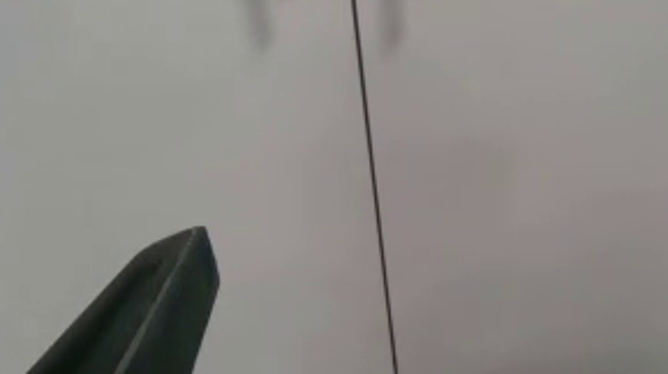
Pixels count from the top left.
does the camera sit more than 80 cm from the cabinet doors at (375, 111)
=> no
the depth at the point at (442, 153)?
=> 51.2 cm
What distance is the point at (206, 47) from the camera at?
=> 48.4 cm
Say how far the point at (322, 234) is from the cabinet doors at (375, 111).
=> 11.2 cm
